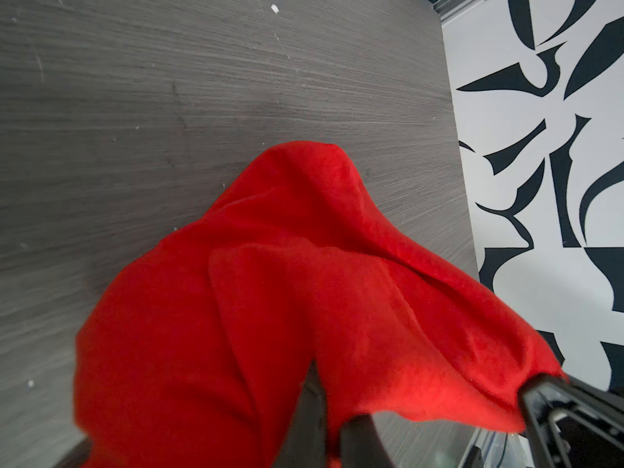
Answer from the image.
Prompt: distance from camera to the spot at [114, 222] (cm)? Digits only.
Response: 16.3

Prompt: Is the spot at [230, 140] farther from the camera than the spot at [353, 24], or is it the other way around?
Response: spot at [353, 24]

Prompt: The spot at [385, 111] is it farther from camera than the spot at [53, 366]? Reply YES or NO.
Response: YES.

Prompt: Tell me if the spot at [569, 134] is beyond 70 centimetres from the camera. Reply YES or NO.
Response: NO.

